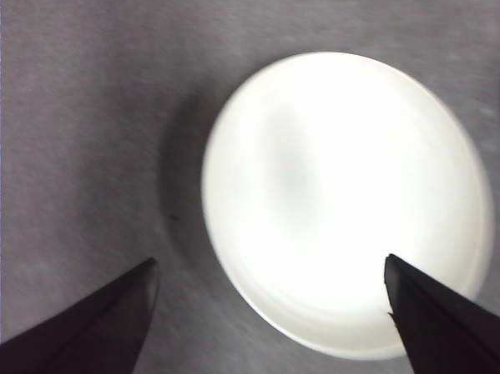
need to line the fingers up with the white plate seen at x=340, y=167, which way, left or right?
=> Right.
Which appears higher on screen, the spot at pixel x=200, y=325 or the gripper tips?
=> The gripper tips.
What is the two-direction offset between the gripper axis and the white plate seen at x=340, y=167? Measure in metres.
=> 0.049 metres right, 0.021 metres down.
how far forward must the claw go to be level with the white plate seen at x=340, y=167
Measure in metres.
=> ~0.161 metres.
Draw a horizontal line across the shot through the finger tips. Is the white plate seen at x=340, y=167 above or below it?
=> Above.
